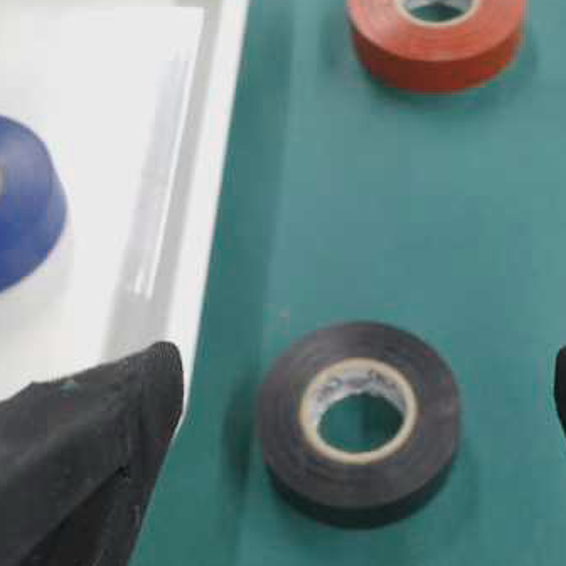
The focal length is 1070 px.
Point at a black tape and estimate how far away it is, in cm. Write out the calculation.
Location: (376, 491)
Edge pixels: (358, 324), (358, 526)
Apparent span = 526 − 324 = 202 px
Real span ≈ 6.7 cm
Distance = focal length × real span ÷ apparent span = 1070 × 6.7 ÷ 202 = 35.5 cm
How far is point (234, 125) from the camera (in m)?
0.428
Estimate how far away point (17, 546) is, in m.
0.104
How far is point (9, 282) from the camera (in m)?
0.385
